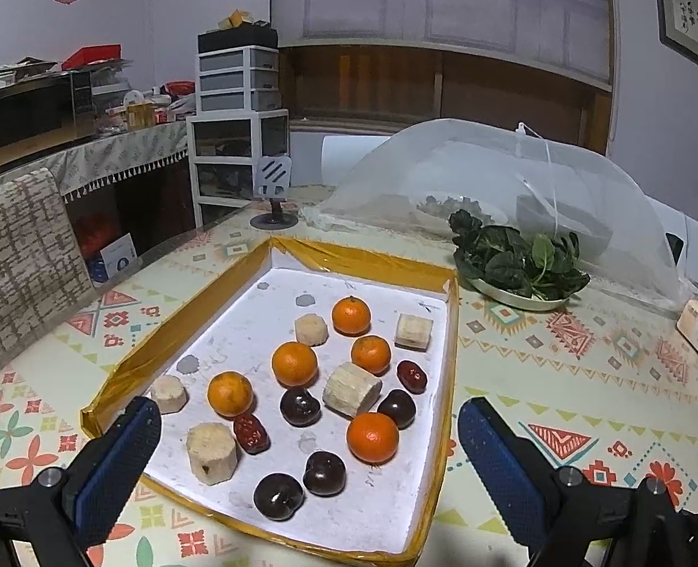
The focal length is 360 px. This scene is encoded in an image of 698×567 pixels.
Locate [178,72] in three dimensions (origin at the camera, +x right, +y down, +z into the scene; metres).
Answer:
(-0.913, -1.198, 1.558)

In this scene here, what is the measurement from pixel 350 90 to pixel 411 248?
52.97 inches

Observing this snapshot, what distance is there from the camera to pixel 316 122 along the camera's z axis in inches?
62.29

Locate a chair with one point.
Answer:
(4, 263)

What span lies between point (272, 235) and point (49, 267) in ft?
2.139

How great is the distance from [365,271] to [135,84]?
6.329ft

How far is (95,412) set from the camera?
0.586 ft

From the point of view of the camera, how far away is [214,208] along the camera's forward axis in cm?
158.8

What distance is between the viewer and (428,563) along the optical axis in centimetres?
15.6

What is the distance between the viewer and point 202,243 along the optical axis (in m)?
0.507

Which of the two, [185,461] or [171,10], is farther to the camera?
[171,10]

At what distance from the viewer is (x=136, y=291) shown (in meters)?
0.380

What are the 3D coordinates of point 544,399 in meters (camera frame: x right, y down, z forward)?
(0.181, 0.102, 0.277)

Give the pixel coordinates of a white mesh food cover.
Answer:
(515, 182)

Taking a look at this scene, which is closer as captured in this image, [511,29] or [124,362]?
[124,362]

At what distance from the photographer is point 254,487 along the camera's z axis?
191 millimetres

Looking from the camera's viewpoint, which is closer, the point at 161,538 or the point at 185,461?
the point at 161,538

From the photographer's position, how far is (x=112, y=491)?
0.062 metres

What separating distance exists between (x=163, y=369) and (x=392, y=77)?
1.610m
